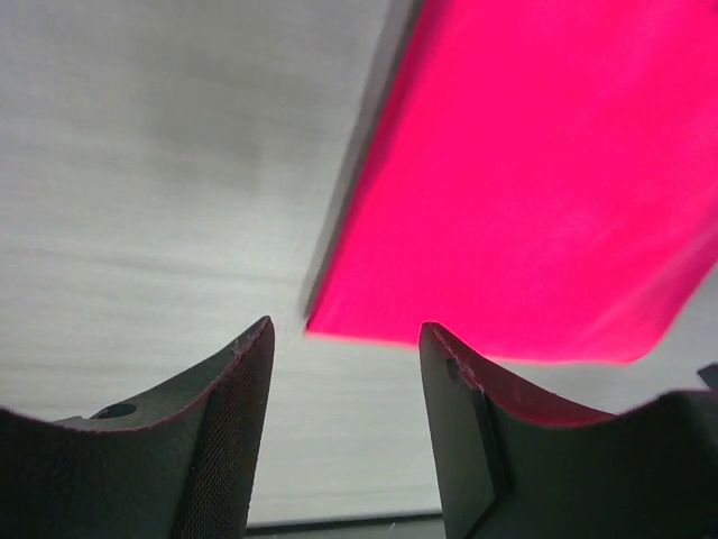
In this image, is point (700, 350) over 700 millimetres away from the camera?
nope

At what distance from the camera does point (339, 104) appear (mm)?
approx. 177 millimetres

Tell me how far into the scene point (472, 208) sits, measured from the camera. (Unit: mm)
approx. 206 millimetres

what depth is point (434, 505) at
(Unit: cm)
approx. 39.7 centimetres

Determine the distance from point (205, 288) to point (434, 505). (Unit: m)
approx. 0.310 metres

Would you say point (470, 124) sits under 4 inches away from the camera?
nope

